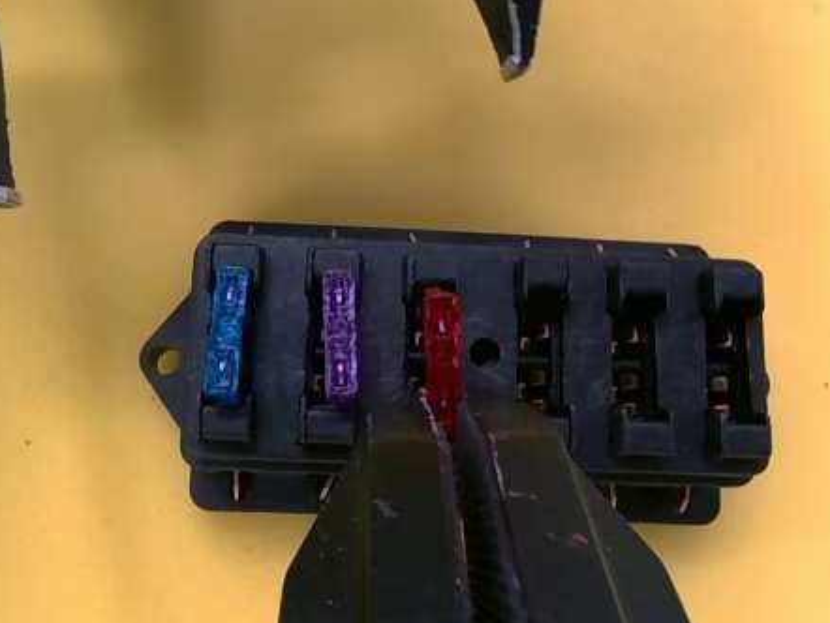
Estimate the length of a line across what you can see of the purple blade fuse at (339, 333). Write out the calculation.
Physical span: about 2.1 cm
Edges: (339, 267), (339, 404)
Span in pixels = 404 - 267 = 137 px
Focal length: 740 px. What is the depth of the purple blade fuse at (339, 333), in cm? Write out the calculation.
Distance = focal length * physical span / span in pixels = 740 * 2.1 / 137 = 11.3 cm
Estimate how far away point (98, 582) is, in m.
0.124
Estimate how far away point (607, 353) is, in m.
0.116
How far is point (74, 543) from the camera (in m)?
0.125
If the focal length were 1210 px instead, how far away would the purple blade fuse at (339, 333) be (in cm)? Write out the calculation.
Distance = focal length * physical span / span in pixels = 1210 * 2.1 / 137 = 18.5 cm
